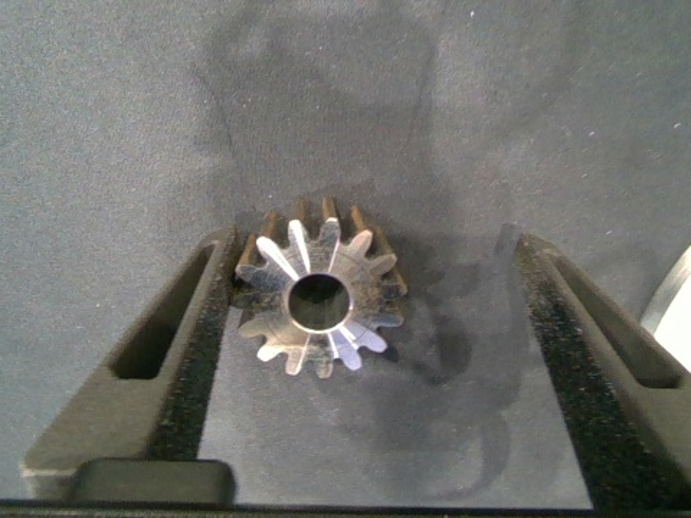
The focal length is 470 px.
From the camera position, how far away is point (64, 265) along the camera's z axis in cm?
13.1

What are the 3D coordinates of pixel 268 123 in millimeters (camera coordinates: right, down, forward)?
(-20, -36, 122)

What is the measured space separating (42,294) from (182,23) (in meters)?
0.085

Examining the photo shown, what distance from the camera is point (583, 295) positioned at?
4.02 inches

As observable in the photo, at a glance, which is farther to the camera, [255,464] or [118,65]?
[255,464]

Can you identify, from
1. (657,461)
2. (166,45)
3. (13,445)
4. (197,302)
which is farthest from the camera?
(13,445)

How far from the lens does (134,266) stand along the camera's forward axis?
133 millimetres

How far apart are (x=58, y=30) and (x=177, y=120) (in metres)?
0.034

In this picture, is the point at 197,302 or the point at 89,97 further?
the point at 89,97

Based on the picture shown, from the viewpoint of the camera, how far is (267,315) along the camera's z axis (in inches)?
4.16

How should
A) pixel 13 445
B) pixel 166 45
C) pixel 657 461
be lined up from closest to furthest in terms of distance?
pixel 657 461 → pixel 166 45 → pixel 13 445

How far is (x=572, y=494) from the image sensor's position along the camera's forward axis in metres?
0.176

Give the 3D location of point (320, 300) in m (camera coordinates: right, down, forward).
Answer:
(-0.006, 0.010, 0.116)

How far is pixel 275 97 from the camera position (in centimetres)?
12.0

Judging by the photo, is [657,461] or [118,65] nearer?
[657,461]

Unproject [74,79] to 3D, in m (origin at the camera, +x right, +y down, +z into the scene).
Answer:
(-0.068, -0.045, 0.115)

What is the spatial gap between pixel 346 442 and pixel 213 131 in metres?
0.109

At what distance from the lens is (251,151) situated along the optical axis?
124 millimetres

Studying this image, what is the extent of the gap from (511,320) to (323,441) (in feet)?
0.244

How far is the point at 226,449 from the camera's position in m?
0.157

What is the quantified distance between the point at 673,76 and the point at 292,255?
0.115 meters

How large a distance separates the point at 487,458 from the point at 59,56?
17.9cm

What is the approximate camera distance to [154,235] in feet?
0.426
